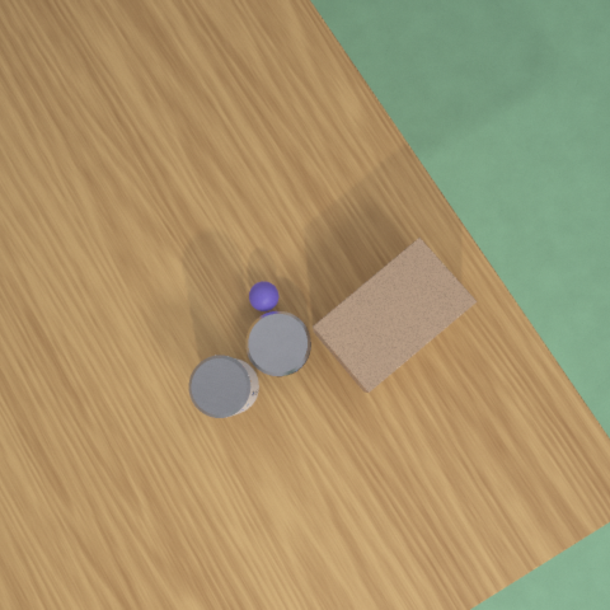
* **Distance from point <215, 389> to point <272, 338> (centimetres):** 11.7
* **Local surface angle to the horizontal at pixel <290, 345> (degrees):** 0
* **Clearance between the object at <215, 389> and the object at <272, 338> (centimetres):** 0.5
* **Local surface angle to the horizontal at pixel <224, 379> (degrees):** 0
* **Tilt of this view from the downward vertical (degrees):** 7
